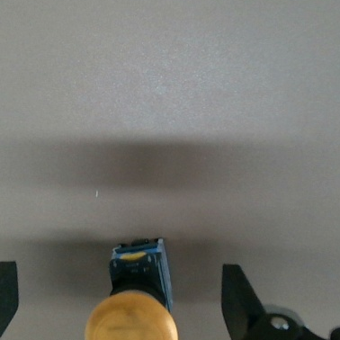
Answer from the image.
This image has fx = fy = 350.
The yellow button at column 130, row 334 appears at a camera distance of 137 mm.
With respect to the gripper tips, the lateral displacement of the yellow button at column 130, row 334 is 4 mm right.
To point straight at the yellow button at column 130, row 334, the robot's hand shifts in its camera picture down.
